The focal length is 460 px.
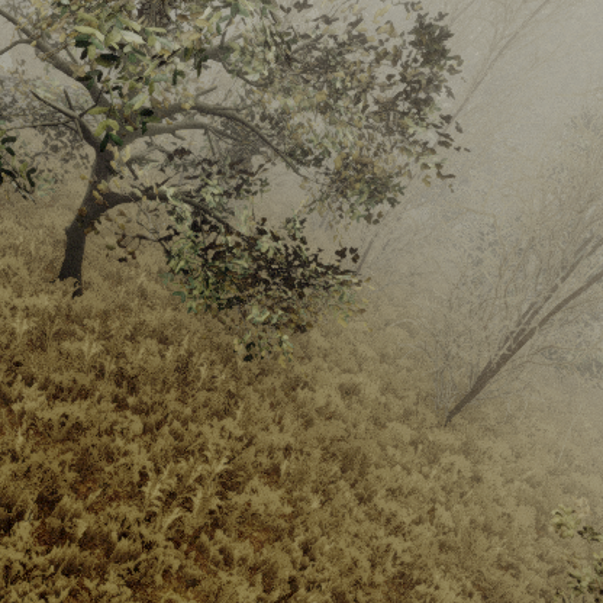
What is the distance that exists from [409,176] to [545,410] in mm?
9718

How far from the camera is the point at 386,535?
6.38 meters

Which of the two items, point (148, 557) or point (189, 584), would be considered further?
point (189, 584)

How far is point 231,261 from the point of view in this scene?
24.8ft

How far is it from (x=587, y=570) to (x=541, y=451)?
6.26 m

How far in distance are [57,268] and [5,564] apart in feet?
20.0

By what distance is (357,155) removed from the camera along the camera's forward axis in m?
6.87

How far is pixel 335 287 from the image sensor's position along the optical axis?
759 cm

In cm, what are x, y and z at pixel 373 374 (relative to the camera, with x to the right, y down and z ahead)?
(163, 171, 1078)

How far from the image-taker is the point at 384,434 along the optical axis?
853 centimetres

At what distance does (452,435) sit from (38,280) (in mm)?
8340

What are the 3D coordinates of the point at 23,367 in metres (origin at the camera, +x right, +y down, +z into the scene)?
(-3.87, 0.92, 6.16)

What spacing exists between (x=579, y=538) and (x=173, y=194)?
349 inches

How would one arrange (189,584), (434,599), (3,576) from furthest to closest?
1. (434,599)
2. (189,584)
3. (3,576)

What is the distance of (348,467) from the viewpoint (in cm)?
761

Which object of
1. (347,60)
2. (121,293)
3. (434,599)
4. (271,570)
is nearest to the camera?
(271,570)

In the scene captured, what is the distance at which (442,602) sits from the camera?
18.4 feet

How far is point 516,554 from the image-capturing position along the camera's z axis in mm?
7434

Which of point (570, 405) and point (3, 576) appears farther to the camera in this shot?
point (570, 405)

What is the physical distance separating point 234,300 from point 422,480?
430cm

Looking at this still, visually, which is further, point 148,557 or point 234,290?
point 234,290

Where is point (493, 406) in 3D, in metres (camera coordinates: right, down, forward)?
(4.55, 2.53, 11.29)

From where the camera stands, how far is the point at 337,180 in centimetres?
816
